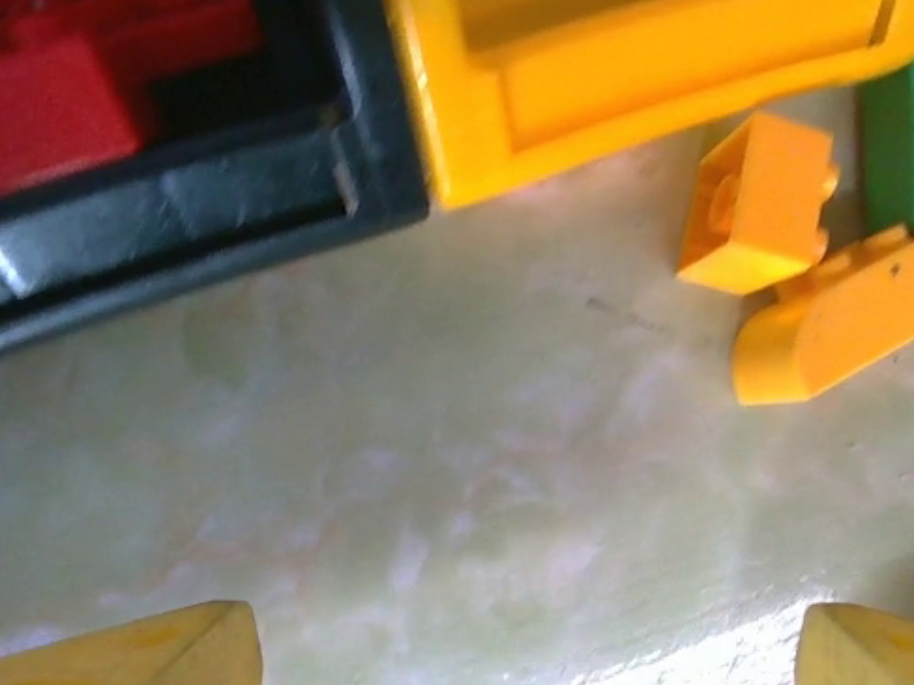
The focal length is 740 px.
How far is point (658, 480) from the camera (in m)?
0.181
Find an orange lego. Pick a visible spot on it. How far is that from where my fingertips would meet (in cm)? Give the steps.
Where the fingertips would meet: pixel (527, 594), depth ≈ 9.5 cm
Orange lego: pixel (766, 182), depth ≈ 15.8 cm
Ahead = object depth − fingertip depth = 15.8 − 9.5 = 6.3 cm
Right of the fingertips ≈ 5.2 cm
Down from the fingertips ≈ -6.9 cm
Distance = √(ahead² + right² + down²) = √(6.3² + 5.2² + (-6.9)²) = 10.7 cm
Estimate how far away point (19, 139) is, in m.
0.119
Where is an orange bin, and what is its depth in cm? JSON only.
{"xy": [566, 38], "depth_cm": 13.6}
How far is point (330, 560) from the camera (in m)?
0.167
